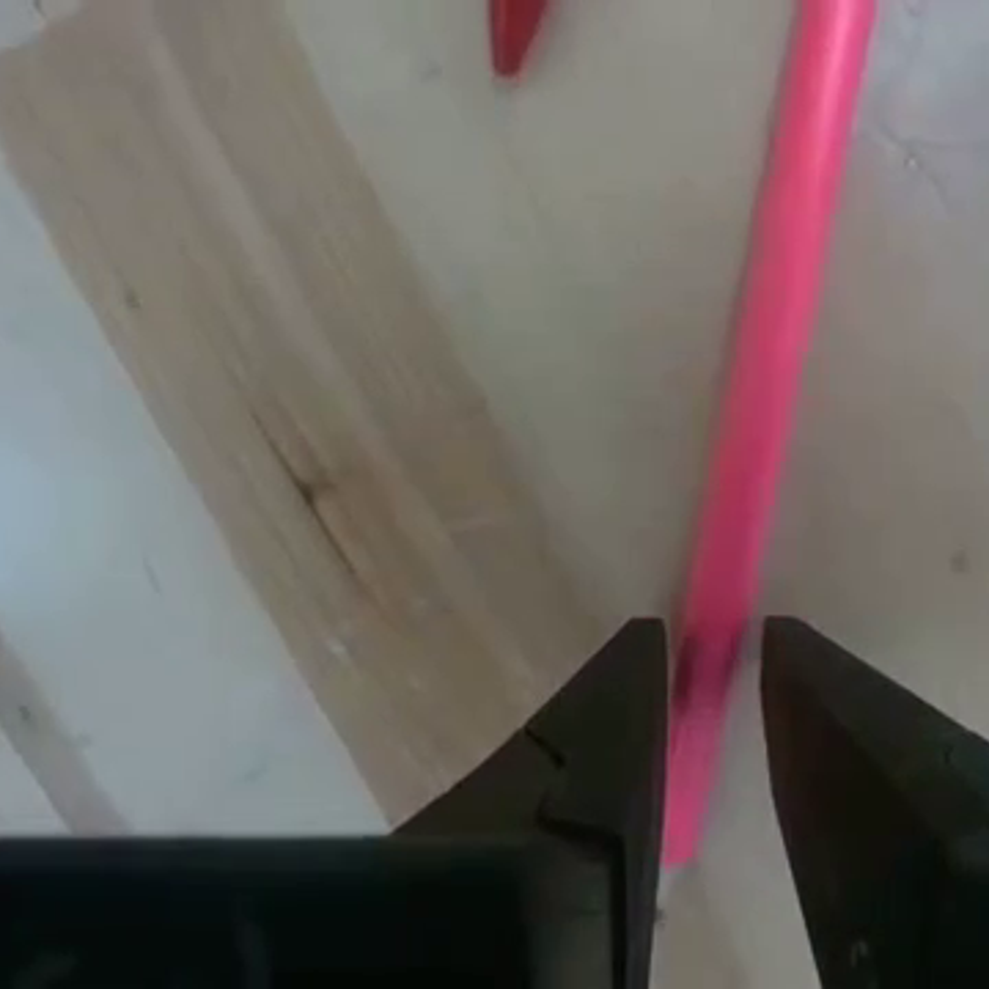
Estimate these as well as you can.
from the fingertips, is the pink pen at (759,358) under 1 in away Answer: No
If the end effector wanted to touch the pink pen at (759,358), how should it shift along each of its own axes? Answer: Right by 0.2 in, up by 1.4 in, forward by 0.2 in
